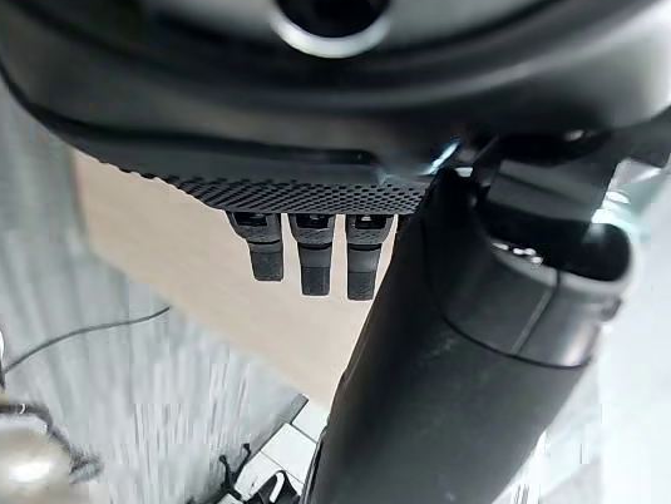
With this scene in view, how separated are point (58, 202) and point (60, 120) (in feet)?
3.235

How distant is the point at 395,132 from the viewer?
5.2cm

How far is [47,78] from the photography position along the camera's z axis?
0.052 meters

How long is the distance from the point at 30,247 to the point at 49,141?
0.236 metres

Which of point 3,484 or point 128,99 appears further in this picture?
point 3,484

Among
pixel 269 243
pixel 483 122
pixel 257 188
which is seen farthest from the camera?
pixel 269 243

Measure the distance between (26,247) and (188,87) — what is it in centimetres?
102.1

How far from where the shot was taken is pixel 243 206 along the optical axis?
0.339 feet

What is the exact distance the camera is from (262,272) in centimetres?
18.6

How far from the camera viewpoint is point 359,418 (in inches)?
2.63

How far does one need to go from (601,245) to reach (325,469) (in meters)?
0.065

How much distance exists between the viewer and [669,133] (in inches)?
1.88

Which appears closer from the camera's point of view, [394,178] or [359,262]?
[394,178]

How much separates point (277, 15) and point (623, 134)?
0.145ft

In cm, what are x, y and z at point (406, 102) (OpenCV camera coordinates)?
(0.9, -1.8, 4.8)

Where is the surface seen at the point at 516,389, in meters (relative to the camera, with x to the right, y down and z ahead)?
(0.027, 0.020, 0.054)

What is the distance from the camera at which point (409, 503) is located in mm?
68

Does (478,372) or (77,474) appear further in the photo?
(77,474)

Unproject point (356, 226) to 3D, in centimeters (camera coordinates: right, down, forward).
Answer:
(0.8, -1.0, 14.9)

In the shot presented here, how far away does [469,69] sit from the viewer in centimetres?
4.4

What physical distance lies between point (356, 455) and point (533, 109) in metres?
0.062

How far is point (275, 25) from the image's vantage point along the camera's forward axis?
0.145ft

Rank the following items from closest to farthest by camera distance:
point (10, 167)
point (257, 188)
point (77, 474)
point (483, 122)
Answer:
point (483, 122) → point (257, 188) → point (77, 474) → point (10, 167)
